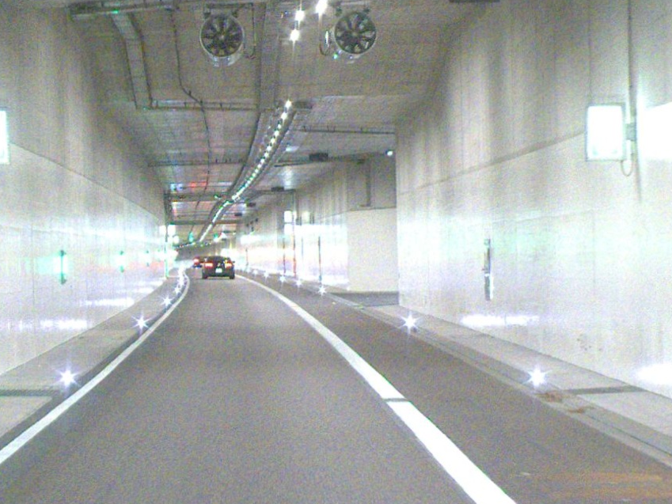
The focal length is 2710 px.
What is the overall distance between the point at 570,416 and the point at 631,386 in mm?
4807

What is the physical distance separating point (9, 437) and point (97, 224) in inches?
1092

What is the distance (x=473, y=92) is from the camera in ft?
185

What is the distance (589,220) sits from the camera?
37.1 m

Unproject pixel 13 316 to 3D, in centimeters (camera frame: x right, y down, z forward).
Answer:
(-390, 77, 3270)

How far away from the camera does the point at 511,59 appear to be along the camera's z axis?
48412 mm

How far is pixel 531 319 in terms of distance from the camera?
151 ft

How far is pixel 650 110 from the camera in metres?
30.1

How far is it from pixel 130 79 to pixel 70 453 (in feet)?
126

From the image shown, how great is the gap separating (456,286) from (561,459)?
43521 mm

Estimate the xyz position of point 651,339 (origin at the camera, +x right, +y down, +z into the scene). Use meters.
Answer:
(3.61, 0.99, 31.05)

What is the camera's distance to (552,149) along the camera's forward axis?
1636 inches

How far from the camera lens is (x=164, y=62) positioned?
56786 mm

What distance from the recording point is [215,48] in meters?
56.4

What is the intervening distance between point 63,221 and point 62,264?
39.0 inches

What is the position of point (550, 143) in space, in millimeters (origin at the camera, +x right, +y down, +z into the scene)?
(3326, -1663, 42131)

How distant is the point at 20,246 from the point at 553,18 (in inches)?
414

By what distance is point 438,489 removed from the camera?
1814cm
